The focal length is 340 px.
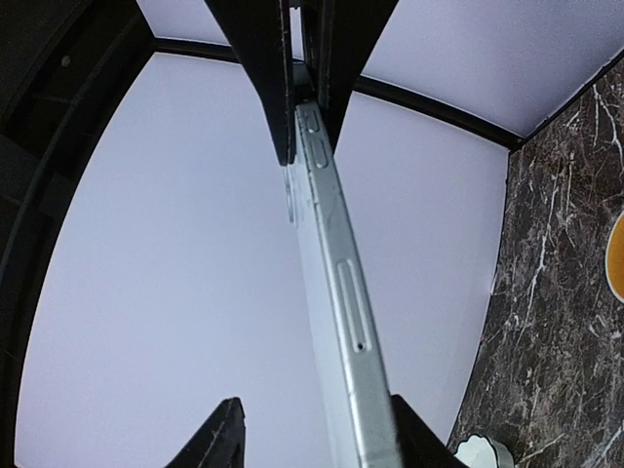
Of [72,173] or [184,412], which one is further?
[72,173]

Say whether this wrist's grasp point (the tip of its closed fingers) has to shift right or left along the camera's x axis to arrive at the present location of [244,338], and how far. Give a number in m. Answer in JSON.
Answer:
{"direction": "left", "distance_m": 0.114}

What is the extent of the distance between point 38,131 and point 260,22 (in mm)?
2276

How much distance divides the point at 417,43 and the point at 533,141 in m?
0.303

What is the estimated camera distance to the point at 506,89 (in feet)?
1.834

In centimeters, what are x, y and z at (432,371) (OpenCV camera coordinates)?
(24.8, 26.3, 57.7)

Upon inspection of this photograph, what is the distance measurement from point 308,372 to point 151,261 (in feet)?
1.235

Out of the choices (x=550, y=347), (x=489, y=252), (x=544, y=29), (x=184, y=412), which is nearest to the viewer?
(x=550, y=347)

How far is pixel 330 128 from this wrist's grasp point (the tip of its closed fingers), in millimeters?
91

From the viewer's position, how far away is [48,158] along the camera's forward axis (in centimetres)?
152.5

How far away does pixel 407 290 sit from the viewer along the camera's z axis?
618mm

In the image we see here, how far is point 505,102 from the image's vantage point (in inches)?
23.43

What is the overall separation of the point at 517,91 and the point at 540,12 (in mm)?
208

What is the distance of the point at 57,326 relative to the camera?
0.586 meters

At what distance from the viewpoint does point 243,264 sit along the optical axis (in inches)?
24.82

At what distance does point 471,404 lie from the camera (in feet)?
1.643

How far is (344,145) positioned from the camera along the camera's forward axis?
69.0 centimetres

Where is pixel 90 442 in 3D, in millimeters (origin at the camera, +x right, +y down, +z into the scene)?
(-472, 457, 535)

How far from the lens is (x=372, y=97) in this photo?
719 mm

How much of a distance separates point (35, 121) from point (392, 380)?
232.1cm

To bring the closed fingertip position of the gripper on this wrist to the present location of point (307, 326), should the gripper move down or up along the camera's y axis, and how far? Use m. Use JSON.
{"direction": "down", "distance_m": 0.114}

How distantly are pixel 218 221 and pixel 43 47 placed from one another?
2.001m

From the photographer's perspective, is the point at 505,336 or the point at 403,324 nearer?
the point at 505,336

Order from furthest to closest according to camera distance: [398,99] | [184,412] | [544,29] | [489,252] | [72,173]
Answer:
[72,173] → [398,99] → [489,252] → [184,412] → [544,29]

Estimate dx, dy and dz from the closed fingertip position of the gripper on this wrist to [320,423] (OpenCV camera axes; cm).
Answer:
(2.8, 30.0, 47.0)

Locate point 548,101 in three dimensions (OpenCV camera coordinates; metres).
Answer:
(0.507, -0.277, 0.527)
